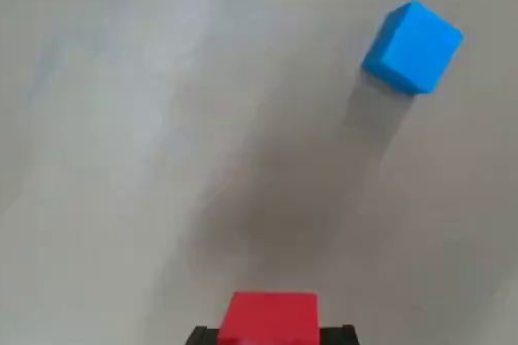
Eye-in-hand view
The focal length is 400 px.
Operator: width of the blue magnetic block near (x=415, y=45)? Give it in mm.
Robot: Around 44 millimetres.
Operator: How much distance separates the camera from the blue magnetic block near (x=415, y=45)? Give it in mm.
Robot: Around 208 millimetres.
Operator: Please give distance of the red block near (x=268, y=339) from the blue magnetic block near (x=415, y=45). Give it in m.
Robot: Around 0.17 metres.
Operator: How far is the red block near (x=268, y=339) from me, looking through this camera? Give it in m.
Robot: Around 0.12 metres.
